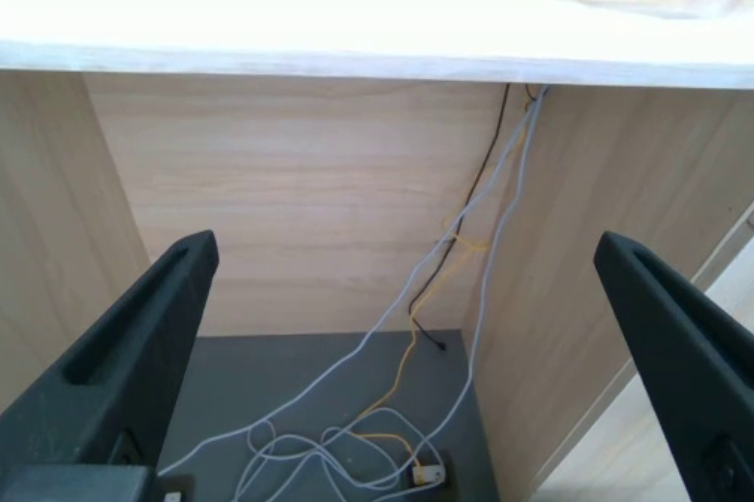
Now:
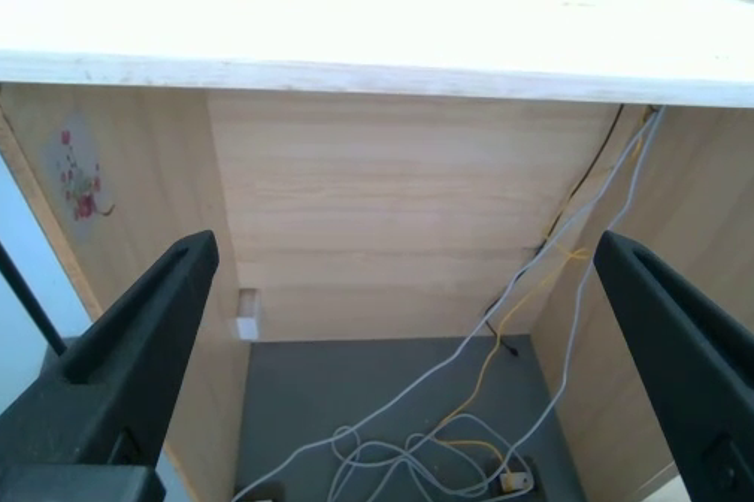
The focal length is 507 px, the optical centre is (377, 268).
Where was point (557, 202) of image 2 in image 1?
[461, 194]
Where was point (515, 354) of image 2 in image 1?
[443, 349]
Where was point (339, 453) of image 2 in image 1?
[253, 446]
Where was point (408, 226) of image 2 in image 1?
[314, 219]
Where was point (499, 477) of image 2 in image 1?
[410, 469]
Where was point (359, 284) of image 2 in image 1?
[276, 277]
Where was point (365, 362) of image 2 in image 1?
[290, 355]
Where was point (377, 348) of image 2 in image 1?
[303, 342]
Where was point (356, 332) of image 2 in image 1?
[282, 326]
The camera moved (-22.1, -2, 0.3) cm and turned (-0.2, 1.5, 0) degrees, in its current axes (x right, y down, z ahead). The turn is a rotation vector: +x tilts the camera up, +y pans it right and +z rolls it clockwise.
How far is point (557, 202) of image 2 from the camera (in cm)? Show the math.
Same point in image 1: (461, 194)
Lens distortion: small
With the camera's turn undone = (461, 194) rotated by (0.2, -1.5, 0) degrees = (447, 192)
Parallax in x = 447 − 557 = -110 px
Pixels from centre = 447 − 377 = 70 px
Depth = (focal length × move right − pixels from centre × move ahead) ÷ parallax = (507 × (-22.1) − 70 × 0.3) ÷ (-110) = (-11204.7 − 21) ÷ (-110) = -11225.7 ÷ (-110) = 102.1 cm
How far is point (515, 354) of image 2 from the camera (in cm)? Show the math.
Same point in image 1: (443, 349)
Lens distortion: small
With the camera's turn undone = (443, 349) rotated by (0.2, -1.5, 0) degrees = (430, 347)
Parallax in x = 430 − 515 = -85 px
Pixels from centre = 430 − 377 = 53 px
Depth = (focal length × move right − pixels from centre × move ahead) ÷ parallax = (507 × (-22.1) − 53 × 0.3) ÷ (-85) = (-11204.7 − 15.9) ÷ (-85) = -11220.6 ÷ (-85) = 132.0 cm
